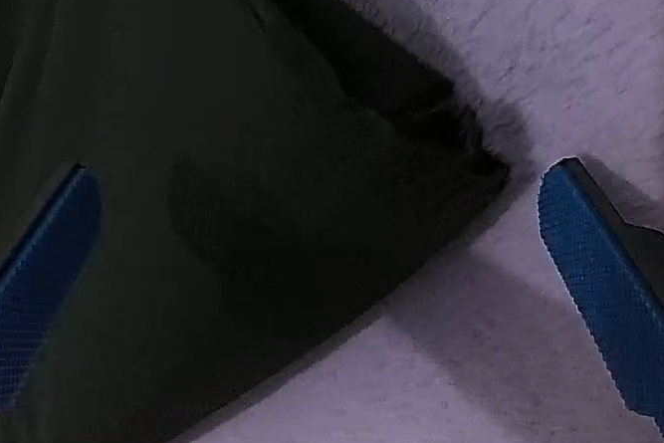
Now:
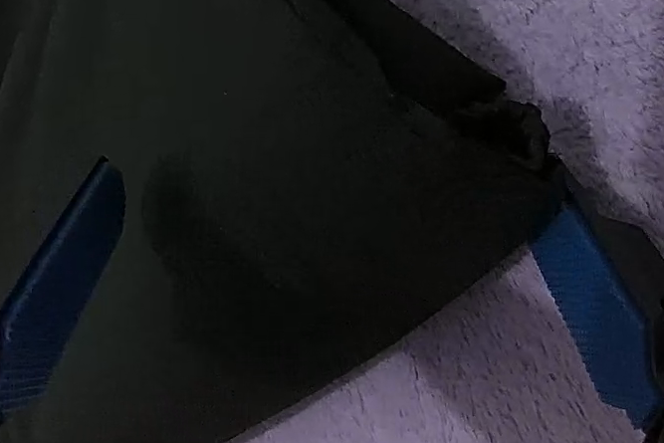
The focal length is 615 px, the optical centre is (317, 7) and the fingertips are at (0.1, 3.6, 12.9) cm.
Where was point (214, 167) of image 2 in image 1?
[215, 171]
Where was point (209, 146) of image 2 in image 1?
[206, 152]
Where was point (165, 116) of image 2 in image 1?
[153, 118]
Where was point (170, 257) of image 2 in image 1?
[154, 262]
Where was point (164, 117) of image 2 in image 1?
[152, 119]
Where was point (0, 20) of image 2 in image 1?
[1, 30]
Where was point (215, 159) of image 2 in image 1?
[213, 164]
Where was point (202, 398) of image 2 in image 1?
[189, 390]
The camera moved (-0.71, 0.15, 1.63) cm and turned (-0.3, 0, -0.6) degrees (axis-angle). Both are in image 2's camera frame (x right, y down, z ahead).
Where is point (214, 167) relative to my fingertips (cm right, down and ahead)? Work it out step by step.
Same point in image 1: (215, 171)
Lens distortion: too large to triangulate
Depth by eye ~ 14.3 cm
Right of the camera ~ -2.5 cm
Down from the camera ~ 3.9 cm
From the fingertips = (right, down, depth) - fingertips = (-2.5, 3.9, 14.3) - (0.1, 3.6, 12.9) = (-2.6, 0.3, 1.4) cm
Would the fingertips close on that exact spot? maybe
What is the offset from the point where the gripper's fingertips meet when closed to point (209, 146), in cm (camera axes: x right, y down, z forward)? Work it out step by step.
Same point in image 1: (206, 152)
Lens distortion: too large to triangulate
Depth by eye ~ 14.6 cm
Right of the camera = (x - centre x) * depth / focal length = (209 - 317) * 14.6 / 615 = -2.6 cm
Down from the camera = (y - centre y) * depth / focal length = (146 - 7) * 14.6 / 615 = 3.3 cm
From the fingertips = (right, down, depth) - fingertips = (-2.6, 3.3, 14.6) - (0.1, 3.6, 12.9) = (-2.7, -0.3, 1.7) cm
Would the fingertips close on that exact spot? no
